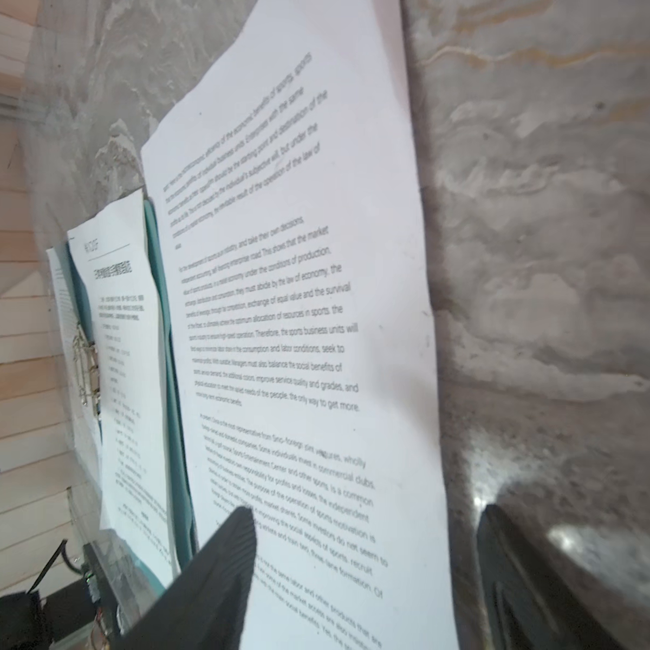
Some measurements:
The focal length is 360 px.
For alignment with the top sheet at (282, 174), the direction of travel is left.
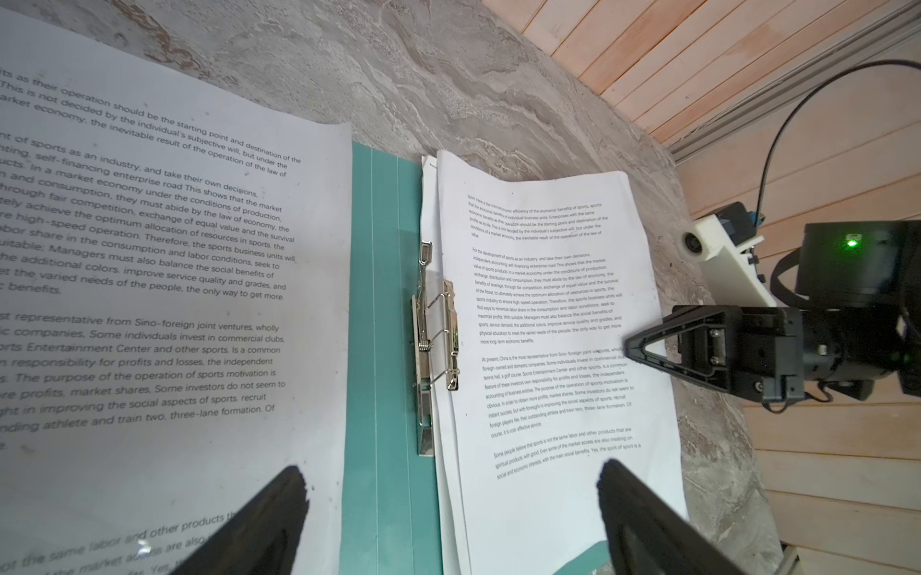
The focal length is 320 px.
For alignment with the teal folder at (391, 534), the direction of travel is left.
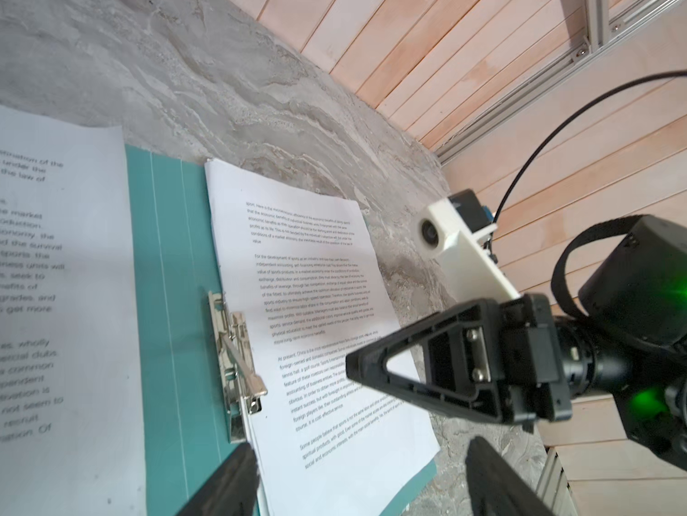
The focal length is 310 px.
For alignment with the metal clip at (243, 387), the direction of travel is left.
